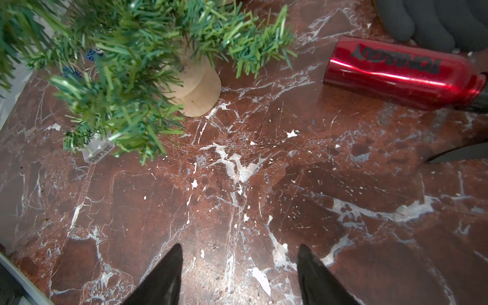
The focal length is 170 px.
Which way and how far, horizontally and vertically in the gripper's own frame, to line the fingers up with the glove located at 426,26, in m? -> right by 0.199 m, up by 0.120 m
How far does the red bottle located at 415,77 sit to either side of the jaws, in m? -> right by 0.159 m
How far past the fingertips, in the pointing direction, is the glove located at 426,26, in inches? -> 6.3 in
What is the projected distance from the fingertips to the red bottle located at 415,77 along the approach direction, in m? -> 0.105 m
